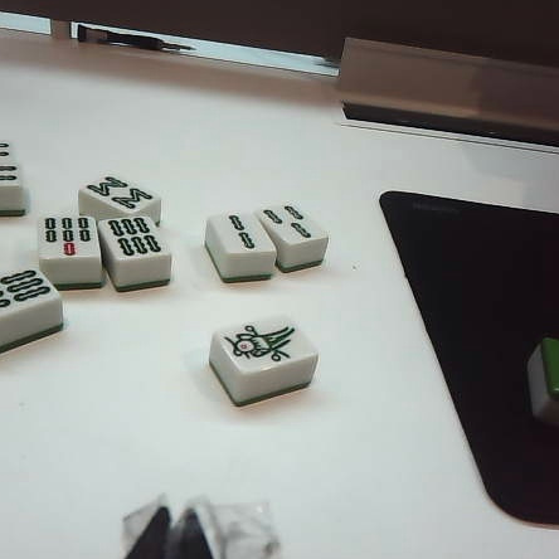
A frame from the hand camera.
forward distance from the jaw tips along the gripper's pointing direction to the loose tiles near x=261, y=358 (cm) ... 16
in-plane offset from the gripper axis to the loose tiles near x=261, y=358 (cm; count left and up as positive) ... -2, -7
